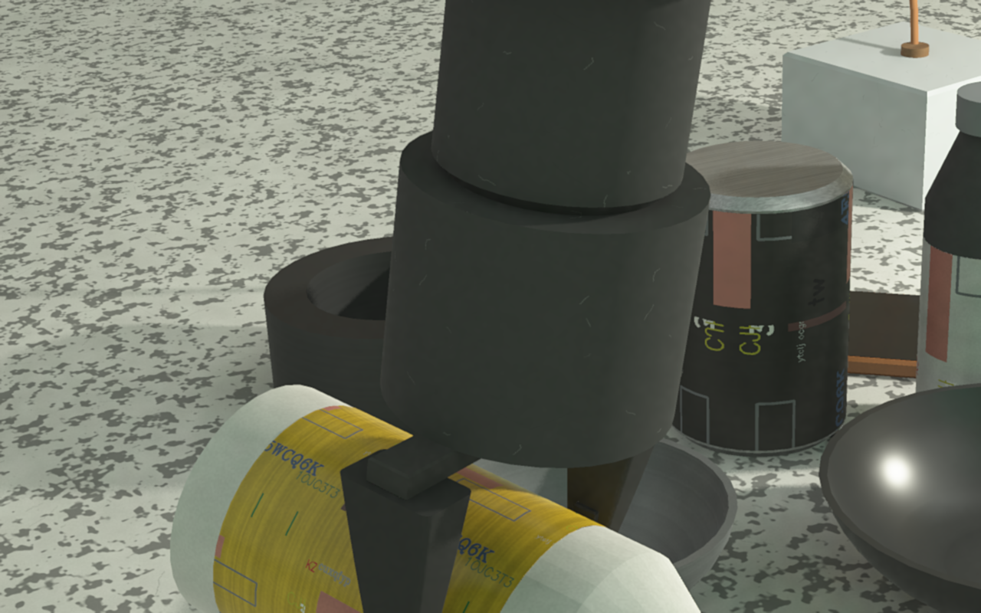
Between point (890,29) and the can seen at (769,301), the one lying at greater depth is point (890,29).
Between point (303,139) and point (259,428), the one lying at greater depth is point (303,139).
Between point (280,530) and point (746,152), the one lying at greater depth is point (746,152).
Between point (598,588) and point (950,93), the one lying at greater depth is point (950,93).
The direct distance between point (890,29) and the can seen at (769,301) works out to 40 centimetres.
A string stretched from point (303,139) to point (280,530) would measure 71 centimetres.
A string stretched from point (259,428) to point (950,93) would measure 59 centimetres.
